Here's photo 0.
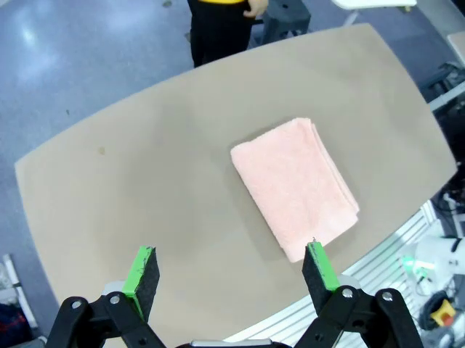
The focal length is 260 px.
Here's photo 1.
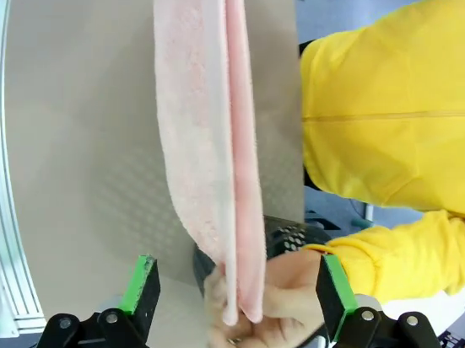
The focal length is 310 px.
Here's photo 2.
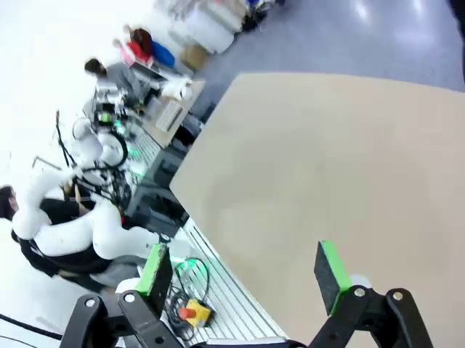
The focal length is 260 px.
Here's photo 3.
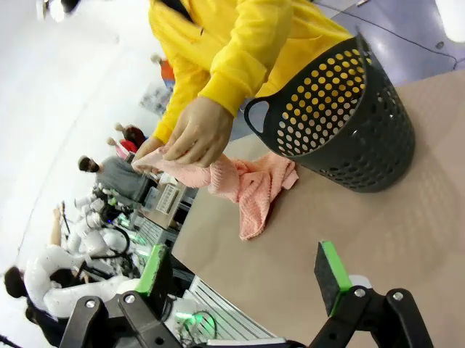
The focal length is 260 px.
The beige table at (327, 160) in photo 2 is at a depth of 57 cm.
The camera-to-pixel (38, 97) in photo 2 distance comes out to 333 cm.
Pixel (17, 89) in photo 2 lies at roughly 307 cm from the camera.
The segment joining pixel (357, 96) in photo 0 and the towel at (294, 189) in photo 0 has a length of 36 cm.
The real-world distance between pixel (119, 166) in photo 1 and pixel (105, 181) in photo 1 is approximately 4 cm.
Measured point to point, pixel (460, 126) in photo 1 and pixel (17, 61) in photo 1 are 74 cm apart.
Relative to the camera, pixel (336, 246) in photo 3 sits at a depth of 48 cm.
